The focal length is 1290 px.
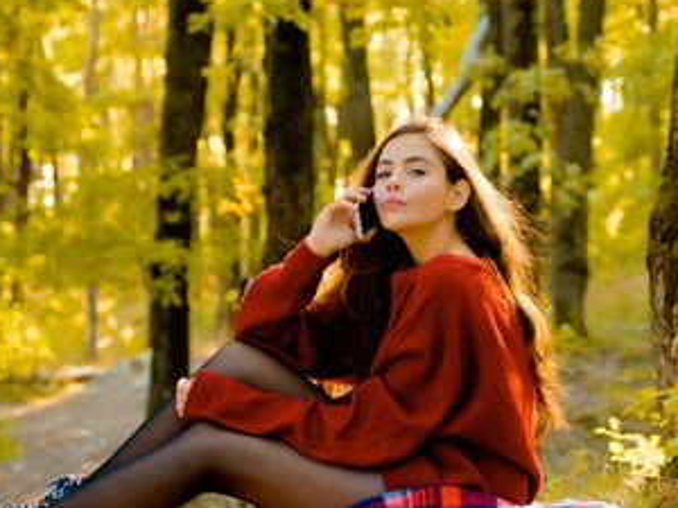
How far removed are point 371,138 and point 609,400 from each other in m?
4.59

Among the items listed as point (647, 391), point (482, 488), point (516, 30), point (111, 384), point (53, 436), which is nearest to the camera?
point (482, 488)

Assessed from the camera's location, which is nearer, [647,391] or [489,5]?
[647,391]

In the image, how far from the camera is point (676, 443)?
4561 mm

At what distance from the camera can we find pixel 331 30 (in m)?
21.0

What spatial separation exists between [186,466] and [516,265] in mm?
1244

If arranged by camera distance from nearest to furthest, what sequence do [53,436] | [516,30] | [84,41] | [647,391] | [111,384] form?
[647,391] < [516,30] < [53,436] < [111,384] < [84,41]

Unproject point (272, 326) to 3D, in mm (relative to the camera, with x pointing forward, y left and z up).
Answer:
(4240, 217, -237)

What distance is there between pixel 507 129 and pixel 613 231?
14212mm

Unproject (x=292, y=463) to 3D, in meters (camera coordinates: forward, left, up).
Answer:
(3.79, 0.13, -0.62)

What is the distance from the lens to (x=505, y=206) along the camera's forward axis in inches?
172

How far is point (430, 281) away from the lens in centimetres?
384

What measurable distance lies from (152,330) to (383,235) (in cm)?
730

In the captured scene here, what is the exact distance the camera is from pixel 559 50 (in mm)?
12289

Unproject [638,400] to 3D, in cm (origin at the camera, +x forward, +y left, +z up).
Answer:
(540, -126, -62)

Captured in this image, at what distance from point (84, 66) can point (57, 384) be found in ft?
29.6

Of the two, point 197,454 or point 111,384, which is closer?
point 197,454

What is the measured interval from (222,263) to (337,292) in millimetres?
7820

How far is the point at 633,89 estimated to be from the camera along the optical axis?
13479 millimetres

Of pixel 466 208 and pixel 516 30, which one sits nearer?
pixel 466 208

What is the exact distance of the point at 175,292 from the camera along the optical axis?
37.1 ft

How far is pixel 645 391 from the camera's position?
5.14 m

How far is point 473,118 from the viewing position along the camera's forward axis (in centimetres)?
2666
